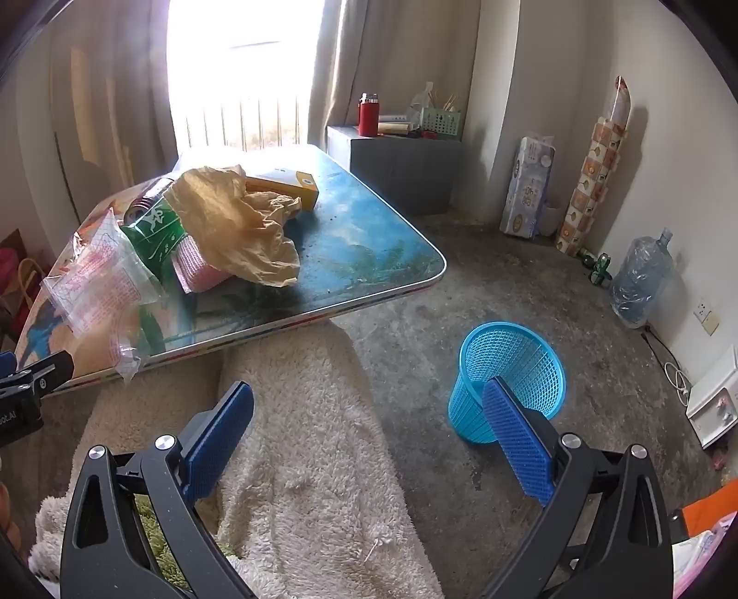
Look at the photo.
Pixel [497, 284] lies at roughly 40 inches from the camera.
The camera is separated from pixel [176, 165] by 14 inches.
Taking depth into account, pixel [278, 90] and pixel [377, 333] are 80 inches apart.
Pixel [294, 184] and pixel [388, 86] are 47 inches apart.
